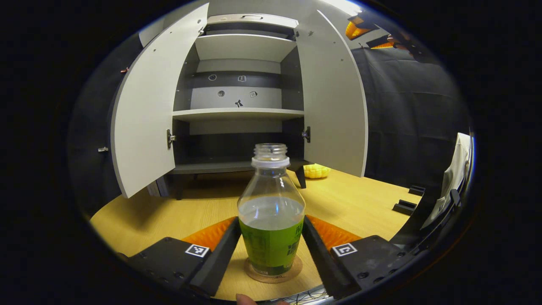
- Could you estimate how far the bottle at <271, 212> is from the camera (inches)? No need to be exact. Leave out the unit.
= 4
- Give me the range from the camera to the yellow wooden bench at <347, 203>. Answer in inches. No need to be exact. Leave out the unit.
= 14
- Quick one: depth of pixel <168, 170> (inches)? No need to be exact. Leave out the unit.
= 12
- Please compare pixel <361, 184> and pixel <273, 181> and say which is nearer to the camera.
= pixel <273, 181>
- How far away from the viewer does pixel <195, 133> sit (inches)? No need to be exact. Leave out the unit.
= 23
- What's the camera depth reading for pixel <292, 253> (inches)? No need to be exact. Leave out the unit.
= 4
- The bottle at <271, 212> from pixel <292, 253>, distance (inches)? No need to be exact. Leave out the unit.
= 3
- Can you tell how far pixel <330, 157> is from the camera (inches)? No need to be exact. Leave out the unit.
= 14
